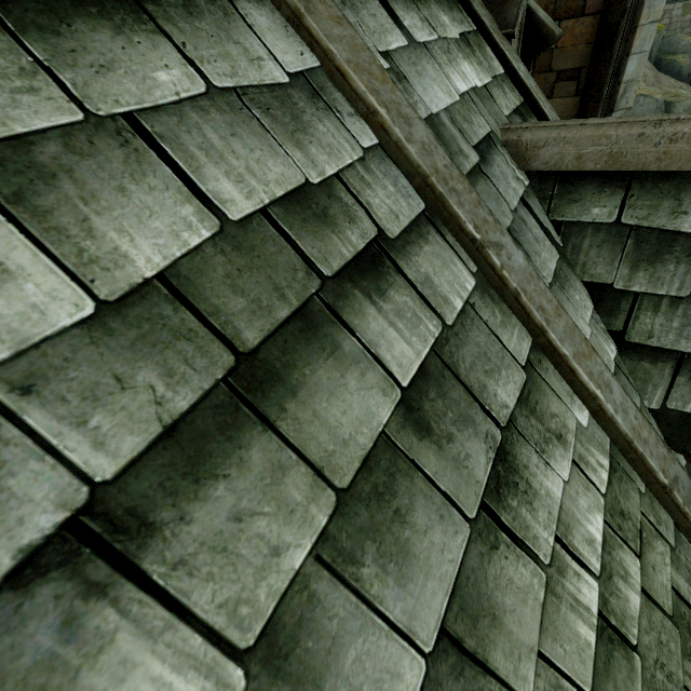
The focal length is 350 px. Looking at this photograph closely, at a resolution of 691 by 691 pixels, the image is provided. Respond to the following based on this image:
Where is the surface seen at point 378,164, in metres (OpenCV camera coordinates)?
(0.25, -1.40, 2.67)

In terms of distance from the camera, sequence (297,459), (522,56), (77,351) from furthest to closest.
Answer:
(522,56)
(297,459)
(77,351)

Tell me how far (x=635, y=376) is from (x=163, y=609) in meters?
5.16

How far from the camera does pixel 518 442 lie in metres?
2.57

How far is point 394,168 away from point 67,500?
2846 millimetres

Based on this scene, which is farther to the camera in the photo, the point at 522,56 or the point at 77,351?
the point at 522,56

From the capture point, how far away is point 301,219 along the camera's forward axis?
6.75 ft

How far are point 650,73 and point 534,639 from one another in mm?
36930

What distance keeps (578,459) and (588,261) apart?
2544 mm

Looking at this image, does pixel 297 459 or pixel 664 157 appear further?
pixel 664 157

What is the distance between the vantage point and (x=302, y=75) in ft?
8.18

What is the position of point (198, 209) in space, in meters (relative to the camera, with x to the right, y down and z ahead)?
(-0.72, -0.66, 1.70)

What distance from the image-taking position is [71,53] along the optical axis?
5.21 ft

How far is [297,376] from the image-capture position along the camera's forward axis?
1.72 m

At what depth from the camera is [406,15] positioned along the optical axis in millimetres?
3826

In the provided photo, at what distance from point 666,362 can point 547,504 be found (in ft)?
9.48

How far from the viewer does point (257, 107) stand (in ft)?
7.04

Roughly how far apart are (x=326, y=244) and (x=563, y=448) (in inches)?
99.5

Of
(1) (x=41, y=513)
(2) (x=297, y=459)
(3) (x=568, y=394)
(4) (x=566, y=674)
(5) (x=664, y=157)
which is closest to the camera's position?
(1) (x=41, y=513)

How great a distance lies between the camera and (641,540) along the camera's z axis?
313cm

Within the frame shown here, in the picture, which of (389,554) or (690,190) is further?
(690,190)

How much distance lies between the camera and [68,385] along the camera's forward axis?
1216 millimetres

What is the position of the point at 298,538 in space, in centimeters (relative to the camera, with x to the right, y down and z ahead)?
(-20, 83, 148)
